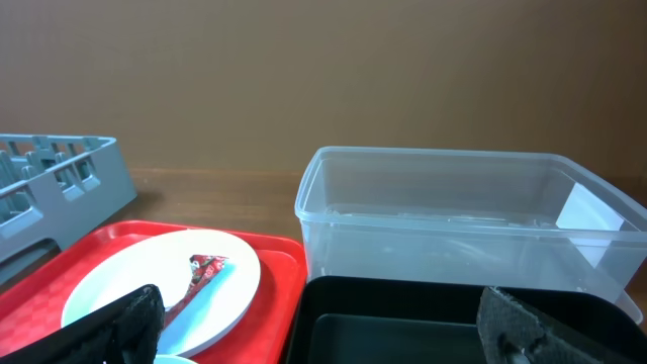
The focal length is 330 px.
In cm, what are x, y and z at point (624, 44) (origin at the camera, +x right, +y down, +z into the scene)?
(45.7, -20.5, 49.0)

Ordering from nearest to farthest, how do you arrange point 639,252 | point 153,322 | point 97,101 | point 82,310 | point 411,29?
point 153,322
point 639,252
point 82,310
point 411,29
point 97,101

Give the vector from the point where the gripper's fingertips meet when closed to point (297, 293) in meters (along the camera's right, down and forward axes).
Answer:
(-0.023, 0.079, 0.238)

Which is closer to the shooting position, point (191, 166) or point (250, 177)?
point (250, 177)

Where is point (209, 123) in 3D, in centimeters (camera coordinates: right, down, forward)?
(-20.8, -10.8, 61.6)

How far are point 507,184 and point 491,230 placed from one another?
19.2 cm

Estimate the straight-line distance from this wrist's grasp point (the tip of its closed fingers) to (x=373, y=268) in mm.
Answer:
224

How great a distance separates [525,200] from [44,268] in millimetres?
590

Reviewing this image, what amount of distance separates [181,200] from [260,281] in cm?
25.2

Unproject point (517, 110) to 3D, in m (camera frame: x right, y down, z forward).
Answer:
(0.333, -0.120, 0.550)

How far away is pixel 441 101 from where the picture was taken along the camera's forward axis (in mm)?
556

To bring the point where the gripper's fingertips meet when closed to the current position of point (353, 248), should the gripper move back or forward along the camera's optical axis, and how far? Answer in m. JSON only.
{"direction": "forward", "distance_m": 0.205}

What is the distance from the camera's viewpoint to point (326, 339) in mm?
293

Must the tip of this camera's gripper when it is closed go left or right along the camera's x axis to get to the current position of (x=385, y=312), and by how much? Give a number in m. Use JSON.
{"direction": "right", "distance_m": 0.063}

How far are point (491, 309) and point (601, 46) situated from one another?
0.607 metres

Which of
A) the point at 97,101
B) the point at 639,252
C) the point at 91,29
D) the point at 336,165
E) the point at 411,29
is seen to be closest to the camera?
the point at 639,252

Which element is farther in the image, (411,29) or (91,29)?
(91,29)

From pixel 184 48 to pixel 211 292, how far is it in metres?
0.426

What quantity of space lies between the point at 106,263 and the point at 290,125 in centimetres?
35.9

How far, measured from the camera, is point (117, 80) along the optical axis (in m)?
0.598

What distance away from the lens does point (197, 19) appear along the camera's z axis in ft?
1.766

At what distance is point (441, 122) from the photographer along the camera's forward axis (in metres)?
0.572

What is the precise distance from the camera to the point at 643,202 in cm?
49.6

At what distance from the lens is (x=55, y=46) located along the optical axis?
581 millimetres

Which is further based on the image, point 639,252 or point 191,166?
point 191,166

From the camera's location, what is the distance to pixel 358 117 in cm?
58.3

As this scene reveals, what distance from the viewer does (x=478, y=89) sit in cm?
54.2
